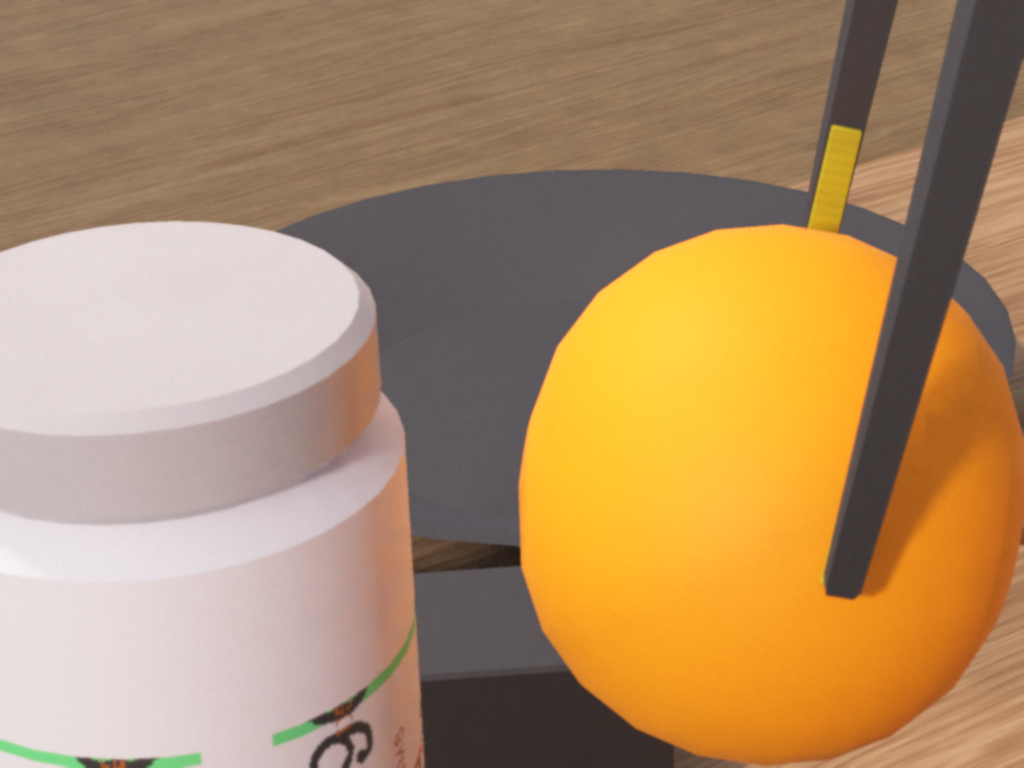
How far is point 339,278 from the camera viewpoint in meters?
0.337

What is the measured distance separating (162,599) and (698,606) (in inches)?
2.82

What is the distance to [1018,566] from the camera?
542mm

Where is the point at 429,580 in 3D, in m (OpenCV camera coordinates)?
(-0.015, 0.036, 0.486)

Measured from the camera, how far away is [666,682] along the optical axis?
13.78 inches

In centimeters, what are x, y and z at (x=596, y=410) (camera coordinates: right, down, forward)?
(1.1, 0.3, 35.0)

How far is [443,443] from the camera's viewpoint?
1.937ft

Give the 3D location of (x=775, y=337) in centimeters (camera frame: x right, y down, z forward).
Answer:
(3.4, -0.6, 34.4)

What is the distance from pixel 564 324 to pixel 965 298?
0.098 metres

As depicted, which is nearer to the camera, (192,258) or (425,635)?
(192,258)

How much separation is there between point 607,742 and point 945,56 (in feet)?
0.628

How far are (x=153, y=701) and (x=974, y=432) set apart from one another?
112mm

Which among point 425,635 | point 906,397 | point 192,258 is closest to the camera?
point 906,397

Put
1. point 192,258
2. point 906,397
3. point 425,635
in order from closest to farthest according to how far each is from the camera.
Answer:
point 906,397
point 192,258
point 425,635

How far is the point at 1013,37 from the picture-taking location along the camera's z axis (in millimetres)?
295

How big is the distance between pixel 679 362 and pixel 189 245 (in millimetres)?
66

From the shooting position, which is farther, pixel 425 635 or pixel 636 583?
pixel 425 635

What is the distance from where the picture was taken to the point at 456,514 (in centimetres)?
55.6

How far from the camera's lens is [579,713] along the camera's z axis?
46.2 centimetres

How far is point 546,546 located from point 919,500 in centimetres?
5.1

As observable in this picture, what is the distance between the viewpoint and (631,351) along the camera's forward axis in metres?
0.351

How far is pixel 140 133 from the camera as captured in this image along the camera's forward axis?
330.7cm

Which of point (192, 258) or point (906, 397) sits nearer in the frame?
point (906, 397)
